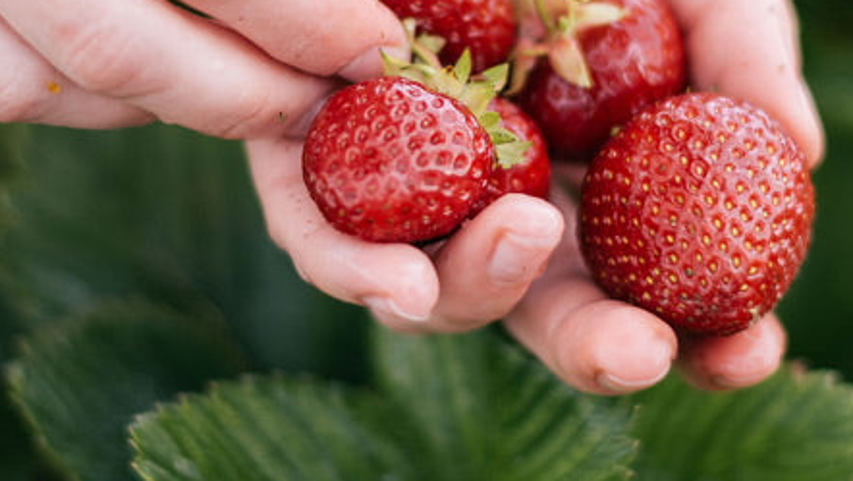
The red strawberry at (697, 213) measures 0.034 m across.
